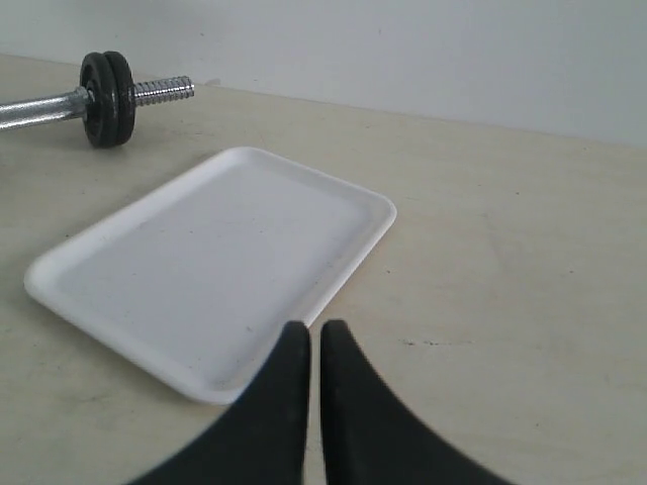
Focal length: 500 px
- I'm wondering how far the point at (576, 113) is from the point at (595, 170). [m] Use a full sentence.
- The segment joining the point at (595, 170) and the point at (576, 113) has a length of 0.090 metres.
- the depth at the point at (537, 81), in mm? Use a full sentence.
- From the lens, the point at (537, 81) is about 616 millimetres away.
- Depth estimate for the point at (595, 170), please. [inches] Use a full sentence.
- From the viewpoint of this photo, the point at (595, 170) is 22.9 inches away.
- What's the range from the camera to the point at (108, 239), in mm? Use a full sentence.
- From the viewpoint of this photo, the point at (108, 239) is 402 millimetres away.
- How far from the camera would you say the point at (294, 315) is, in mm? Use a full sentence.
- From the lens, the point at (294, 315) is about 353 millimetres away.
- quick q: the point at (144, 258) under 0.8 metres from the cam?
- yep
